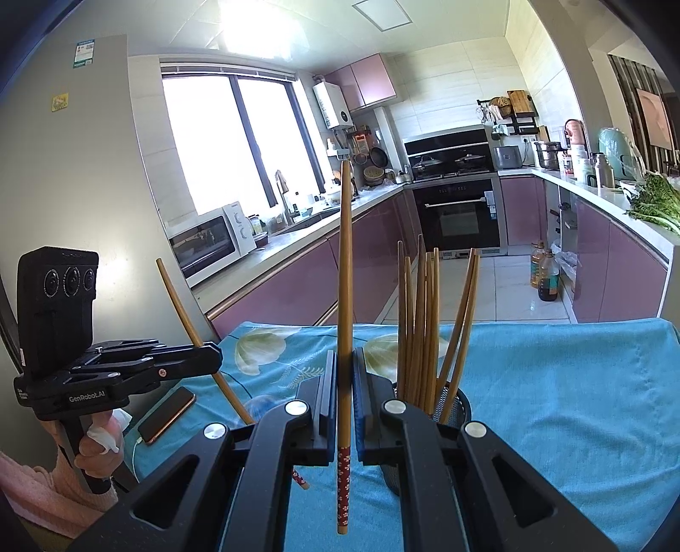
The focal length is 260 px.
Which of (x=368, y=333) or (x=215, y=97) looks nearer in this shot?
(x=368, y=333)

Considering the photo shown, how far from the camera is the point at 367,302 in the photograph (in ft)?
5.26

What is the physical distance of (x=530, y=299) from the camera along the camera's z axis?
1.44 m

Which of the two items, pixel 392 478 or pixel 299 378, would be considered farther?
pixel 299 378

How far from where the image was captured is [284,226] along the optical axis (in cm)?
167.5

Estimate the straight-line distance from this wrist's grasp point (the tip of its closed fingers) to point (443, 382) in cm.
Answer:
11.3

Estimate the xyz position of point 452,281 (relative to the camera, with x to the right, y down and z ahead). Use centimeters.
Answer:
(90.6, -9.9, 200.4)

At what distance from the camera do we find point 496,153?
1797 mm

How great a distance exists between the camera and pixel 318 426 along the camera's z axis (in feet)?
0.25

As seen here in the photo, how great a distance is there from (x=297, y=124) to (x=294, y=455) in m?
2.71

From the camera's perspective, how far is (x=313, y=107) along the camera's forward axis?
205.1cm

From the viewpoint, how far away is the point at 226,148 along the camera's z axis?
146.9cm

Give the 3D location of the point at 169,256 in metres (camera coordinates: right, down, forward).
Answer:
(-0.427, -0.092, 0.541)

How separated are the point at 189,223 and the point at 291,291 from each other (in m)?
0.50

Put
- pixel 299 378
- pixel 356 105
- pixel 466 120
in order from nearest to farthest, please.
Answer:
1. pixel 299 378
2. pixel 466 120
3. pixel 356 105

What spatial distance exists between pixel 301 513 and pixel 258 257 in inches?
37.37

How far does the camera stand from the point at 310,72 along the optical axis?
1991 millimetres

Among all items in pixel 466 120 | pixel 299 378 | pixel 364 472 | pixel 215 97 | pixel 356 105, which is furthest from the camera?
pixel 356 105

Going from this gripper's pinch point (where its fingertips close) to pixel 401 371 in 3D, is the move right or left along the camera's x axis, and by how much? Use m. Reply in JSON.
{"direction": "right", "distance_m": 0.050}

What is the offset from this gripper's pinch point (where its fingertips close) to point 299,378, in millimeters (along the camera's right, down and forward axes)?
(-69, 100, 274)

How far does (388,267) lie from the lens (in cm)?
193.2

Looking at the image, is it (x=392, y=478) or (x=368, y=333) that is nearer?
(x=392, y=478)

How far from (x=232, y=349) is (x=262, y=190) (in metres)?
1.56

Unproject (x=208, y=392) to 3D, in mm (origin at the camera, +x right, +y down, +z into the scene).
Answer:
(-258, 191, 433)

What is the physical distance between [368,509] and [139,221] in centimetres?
69.0

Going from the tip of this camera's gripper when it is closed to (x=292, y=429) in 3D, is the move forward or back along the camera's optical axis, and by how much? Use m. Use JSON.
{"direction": "back", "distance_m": 0.057}

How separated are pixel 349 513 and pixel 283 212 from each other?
5.566 feet
